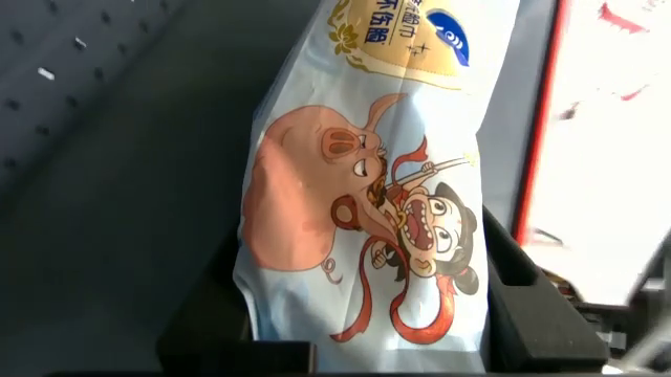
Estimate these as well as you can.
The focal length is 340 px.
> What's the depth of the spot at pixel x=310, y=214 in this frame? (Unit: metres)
~0.082 metres
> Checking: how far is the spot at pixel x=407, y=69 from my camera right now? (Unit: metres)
~0.094 metres
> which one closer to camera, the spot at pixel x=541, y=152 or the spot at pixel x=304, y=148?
the spot at pixel x=304, y=148
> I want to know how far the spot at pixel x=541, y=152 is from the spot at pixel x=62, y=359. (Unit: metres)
~0.331 metres
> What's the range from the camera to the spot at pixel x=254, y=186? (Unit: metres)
~0.085 metres
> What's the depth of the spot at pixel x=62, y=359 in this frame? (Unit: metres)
~0.190 metres
